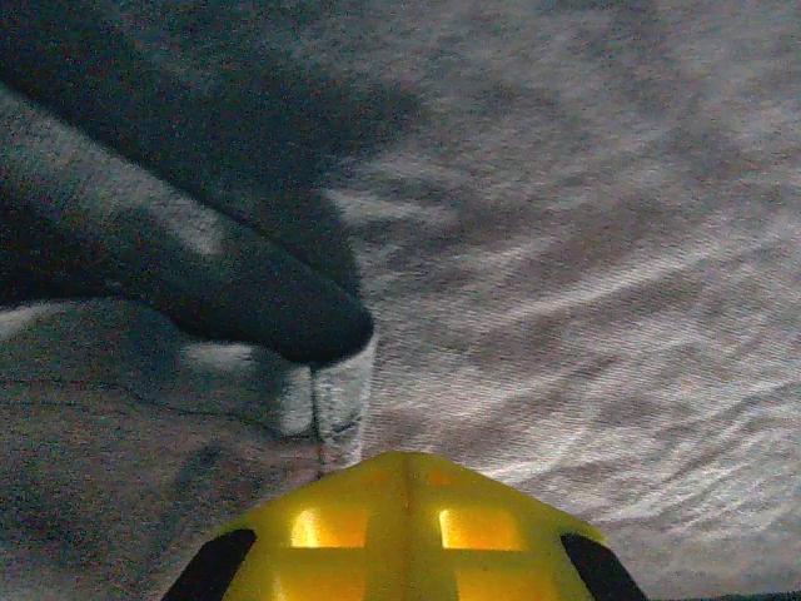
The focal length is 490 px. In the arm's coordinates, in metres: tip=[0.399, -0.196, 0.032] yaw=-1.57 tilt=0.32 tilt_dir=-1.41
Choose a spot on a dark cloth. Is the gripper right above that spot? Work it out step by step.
Dark cloth: at (337, 398)
Where the gripper would land: (383, 424)
Offset right in the picture ≈ -0.011 m
Offset up in the picture ≈ 0.011 m
Picture right, in the arm's axes = (cos(yaw), sin(yaw)) = (cos(-1.57), sin(-1.57)) = (0.001, -1.000)
Picture up, in the arm's axes = (-sin(yaw), cos(yaw)) = (1.000, 0.001)
Move = offset right × picture right + offset up × picture up = -0.011 × (0.001, -1.000) + 0.011 × (1.000, 0.001) = (0.011, 0.011) m
Goal = tip + move = (0.399, -0.196) + (0.011, 0.011) = (0.410, -0.185) m
Distance to move = √(0.011² + 0.011²) = 0.016 m
Lined up (within 0.02 m)? 0.016 < 0.02, so yes
